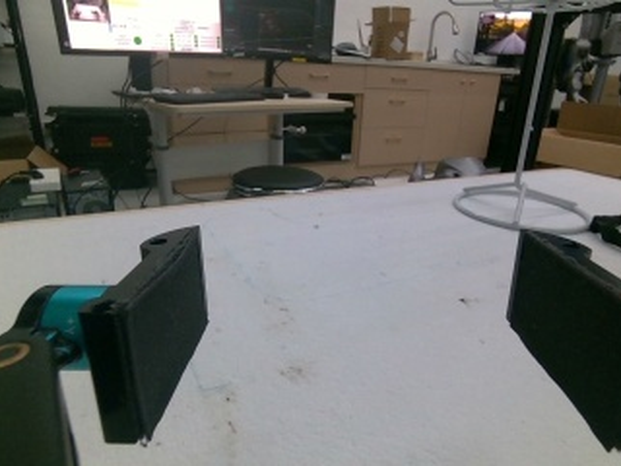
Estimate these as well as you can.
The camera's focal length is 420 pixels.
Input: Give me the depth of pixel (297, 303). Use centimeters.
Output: 27.4 cm
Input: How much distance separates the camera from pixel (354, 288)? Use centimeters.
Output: 29.8 cm
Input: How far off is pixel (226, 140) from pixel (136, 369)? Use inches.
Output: 75.2 in
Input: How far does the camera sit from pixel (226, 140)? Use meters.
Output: 1.894 m
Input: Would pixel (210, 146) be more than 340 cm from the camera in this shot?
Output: no
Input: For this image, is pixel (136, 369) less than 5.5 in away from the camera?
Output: yes
